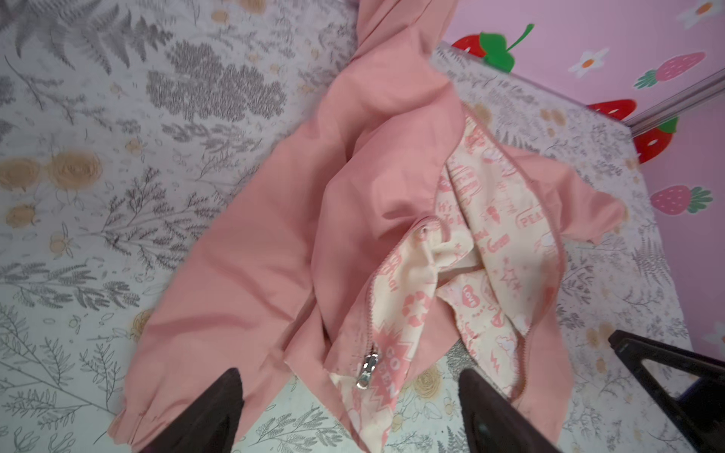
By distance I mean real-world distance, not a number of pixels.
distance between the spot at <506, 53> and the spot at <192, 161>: 23.9 in
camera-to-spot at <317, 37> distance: 15.1 in
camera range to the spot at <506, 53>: 20.2 in
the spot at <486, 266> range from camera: 13.5 in
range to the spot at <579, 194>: 16.8 in
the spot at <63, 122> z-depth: 10.1 in
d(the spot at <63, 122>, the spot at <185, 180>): 4.8 in
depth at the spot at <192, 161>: 11.2 in
